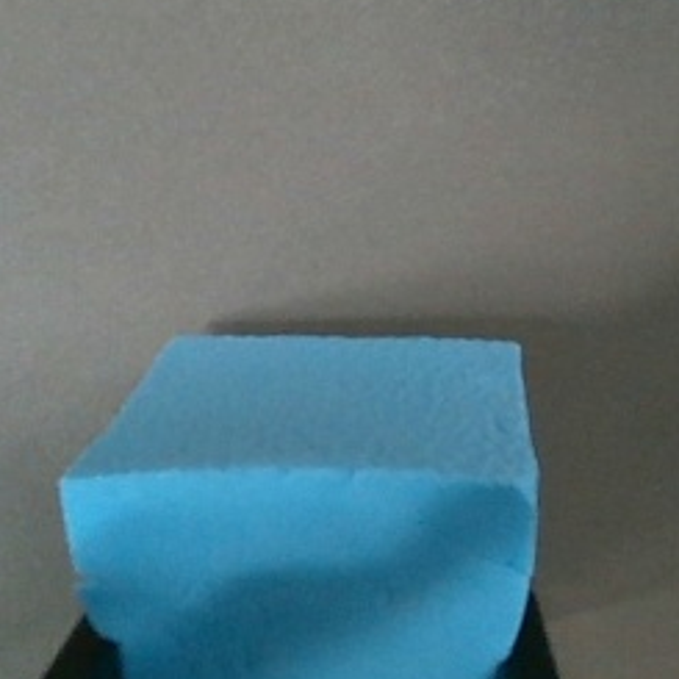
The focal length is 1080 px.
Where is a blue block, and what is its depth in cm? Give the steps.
Position in the image: (303, 511)
Opposite edges: (92, 619), (519, 619)
Apparent size = 519 - 92 = 427 px
Actual size ≈ 5.2 cm
Distance = focal length * actual size / apparent size = 1080 * 5.2 / 427 = 13.2 cm
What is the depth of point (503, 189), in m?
0.188
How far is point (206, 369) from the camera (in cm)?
16.3
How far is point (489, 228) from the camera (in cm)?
18.9
